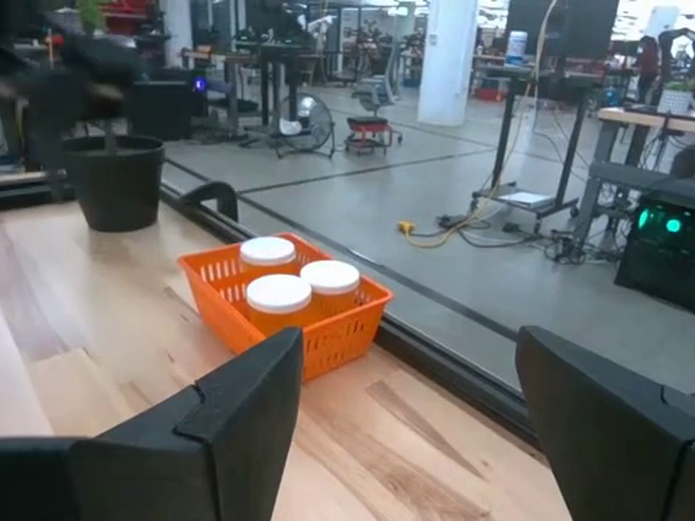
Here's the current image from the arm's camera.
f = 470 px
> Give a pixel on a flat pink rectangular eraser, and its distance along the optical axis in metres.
This photo doesn't show any flat pink rectangular eraser.
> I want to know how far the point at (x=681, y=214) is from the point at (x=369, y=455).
Around 2.50 metres, point to point.
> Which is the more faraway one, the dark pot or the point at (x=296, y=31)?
The point at (x=296, y=31) is the farther one.
